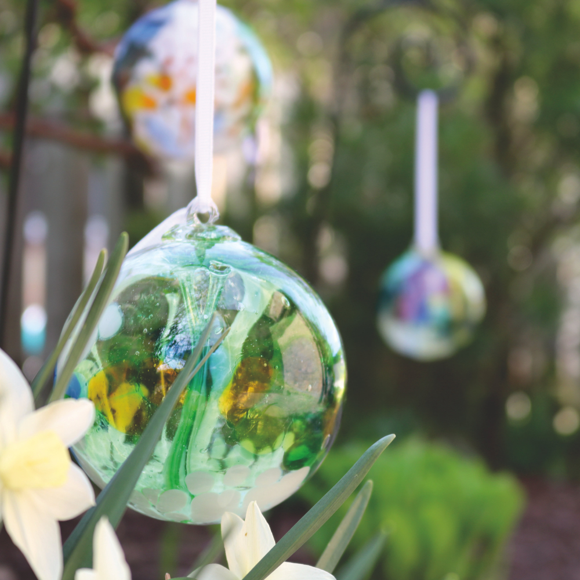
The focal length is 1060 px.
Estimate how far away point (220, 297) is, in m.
0.506
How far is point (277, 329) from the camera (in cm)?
51.3
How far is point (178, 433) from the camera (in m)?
0.493
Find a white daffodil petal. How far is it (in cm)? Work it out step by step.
Pixel: (60, 420)
Edge pixels: (18, 427), (94, 414)
Size in the image = sqrt((94 - 18)^2 + (427 - 414)^2) = 77 px
Physical size ≈ 3.0 cm
Depth = focal length * physical size / size in the image = 1060 * 3.0 / 77 = 41.3 cm
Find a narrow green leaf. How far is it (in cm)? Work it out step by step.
Pixel: (91, 317)
Edge pixels: (51, 402), (126, 232)
Size in the image = sqrt((126 - 51)^2 + (402 - 232)^2) = 186 px
Physical size ≈ 8.3 cm
Depth = focal length * physical size / size in the image = 1060 * 8.3 / 186 = 47.3 cm
